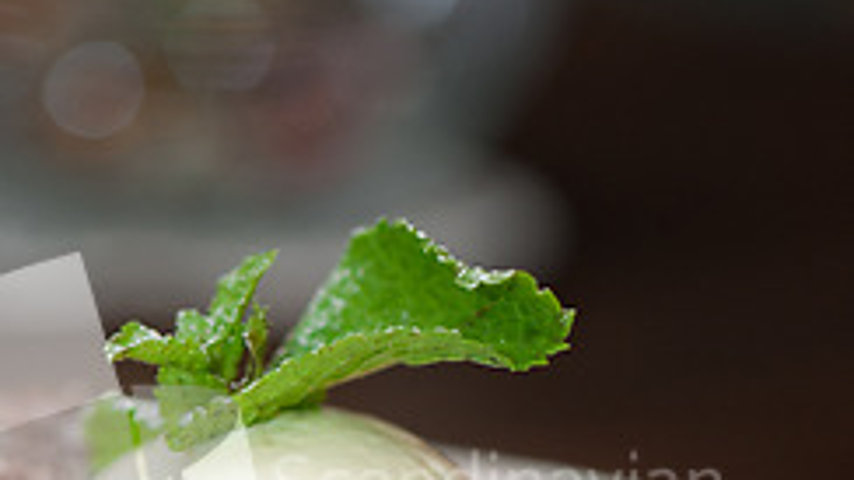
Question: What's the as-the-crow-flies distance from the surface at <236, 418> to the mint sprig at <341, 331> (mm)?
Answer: 14 mm

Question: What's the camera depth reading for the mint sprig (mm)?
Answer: 321 mm

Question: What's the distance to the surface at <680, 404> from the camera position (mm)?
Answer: 481 mm

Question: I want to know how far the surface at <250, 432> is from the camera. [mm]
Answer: 318 mm

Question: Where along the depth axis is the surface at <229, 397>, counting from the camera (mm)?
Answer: 319 mm

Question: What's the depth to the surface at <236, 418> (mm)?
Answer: 318 mm

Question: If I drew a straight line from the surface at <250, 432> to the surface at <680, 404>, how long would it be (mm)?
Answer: 175 mm

